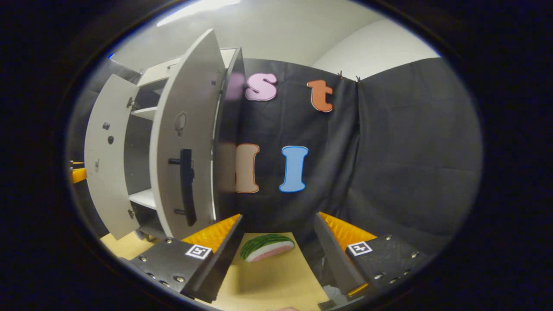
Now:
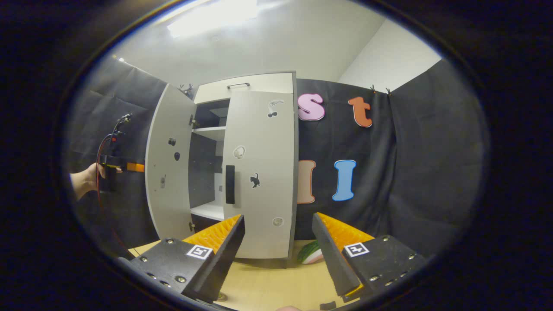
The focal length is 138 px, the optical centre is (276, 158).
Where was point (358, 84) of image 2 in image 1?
[324, 68]
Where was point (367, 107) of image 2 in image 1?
[329, 91]
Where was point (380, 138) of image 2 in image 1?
[340, 125]
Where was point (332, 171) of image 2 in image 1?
[278, 158]
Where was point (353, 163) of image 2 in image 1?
[305, 150]
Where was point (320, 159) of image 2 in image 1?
[265, 143]
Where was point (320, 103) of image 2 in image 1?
[273, 83]
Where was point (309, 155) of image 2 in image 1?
[253, 138]
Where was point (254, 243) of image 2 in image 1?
hidden
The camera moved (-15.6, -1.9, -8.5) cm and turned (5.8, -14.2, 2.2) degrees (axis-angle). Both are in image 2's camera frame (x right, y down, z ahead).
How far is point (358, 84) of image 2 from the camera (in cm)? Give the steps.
Match in image 1: (324, 68)
Lens distortion: too large to triangulate
Estimated depth ~ 128.9 cm
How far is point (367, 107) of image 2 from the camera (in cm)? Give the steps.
Match in image 1: (329, 91)
Lens distortion: too large to triangulate
Estimated depth ~ 83.5 cm
